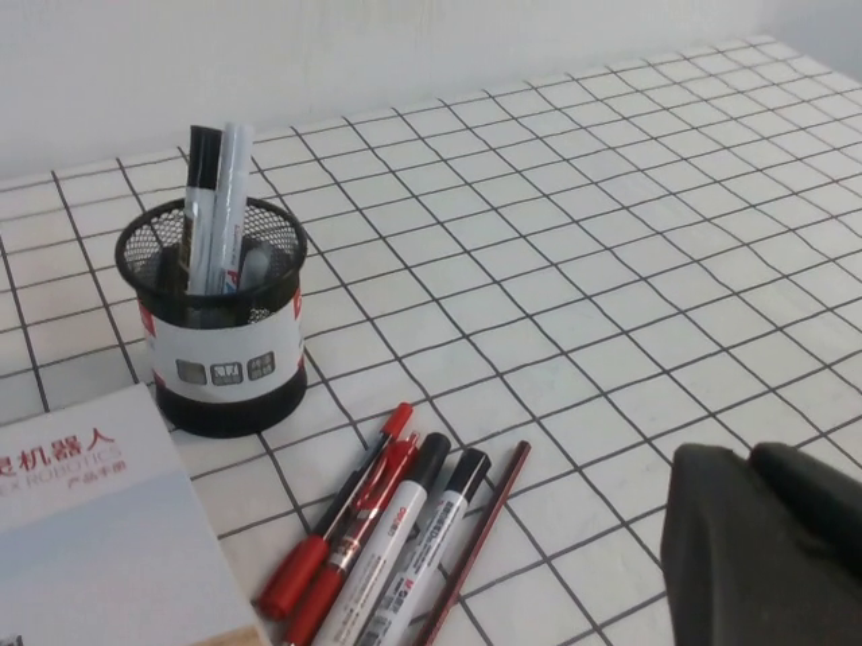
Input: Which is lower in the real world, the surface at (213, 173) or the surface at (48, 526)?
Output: surface at (48, 526)
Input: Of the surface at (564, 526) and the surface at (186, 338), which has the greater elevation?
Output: surface at (186, 338)
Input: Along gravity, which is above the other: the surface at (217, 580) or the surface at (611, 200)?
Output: surface at (217, 580)
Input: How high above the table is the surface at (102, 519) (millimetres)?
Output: 62
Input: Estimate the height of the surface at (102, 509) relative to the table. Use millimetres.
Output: 63
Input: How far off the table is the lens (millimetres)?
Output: 340
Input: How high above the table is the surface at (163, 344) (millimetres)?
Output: 63
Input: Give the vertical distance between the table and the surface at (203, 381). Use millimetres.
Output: 44
